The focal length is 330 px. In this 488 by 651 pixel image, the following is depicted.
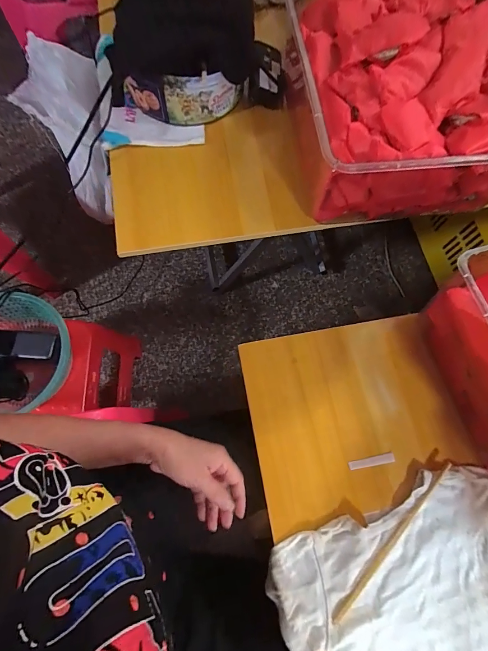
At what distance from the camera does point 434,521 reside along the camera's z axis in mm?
400

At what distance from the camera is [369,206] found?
421mm

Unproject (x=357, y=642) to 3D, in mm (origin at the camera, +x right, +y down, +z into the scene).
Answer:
(123, 346, 358)

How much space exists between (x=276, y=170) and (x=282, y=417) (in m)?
0.437

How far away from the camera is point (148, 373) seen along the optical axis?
950 millimetres

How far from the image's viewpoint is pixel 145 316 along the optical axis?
1.005m

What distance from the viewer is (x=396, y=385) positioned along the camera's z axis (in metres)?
0.452

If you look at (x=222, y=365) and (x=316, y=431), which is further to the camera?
(x=222, y=365)

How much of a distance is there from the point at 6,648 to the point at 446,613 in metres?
0.437

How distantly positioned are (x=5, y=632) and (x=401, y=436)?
0.424m

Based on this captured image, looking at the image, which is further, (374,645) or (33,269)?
(33,269)

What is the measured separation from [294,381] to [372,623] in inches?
10.95

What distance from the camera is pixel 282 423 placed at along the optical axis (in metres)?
0.450

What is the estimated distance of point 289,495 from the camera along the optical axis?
1.376 feet

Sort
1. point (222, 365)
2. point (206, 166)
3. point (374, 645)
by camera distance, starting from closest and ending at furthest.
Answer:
point (374, 645)
point (206, 166)
point (222, 365)

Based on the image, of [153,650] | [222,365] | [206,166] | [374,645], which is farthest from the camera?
[222,365]

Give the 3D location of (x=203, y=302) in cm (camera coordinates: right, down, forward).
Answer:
(-12.5, -7.3, 102.2)

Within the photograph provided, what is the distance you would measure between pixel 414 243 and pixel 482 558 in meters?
0.905

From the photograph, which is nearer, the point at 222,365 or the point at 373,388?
the point at 373,388

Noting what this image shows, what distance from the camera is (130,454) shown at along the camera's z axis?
38.6 centimetres

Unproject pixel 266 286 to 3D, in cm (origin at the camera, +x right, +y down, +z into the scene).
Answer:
(7.2, -12.3, 103.6)

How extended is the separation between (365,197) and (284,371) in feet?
0.815

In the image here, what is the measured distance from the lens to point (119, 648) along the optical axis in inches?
7.32
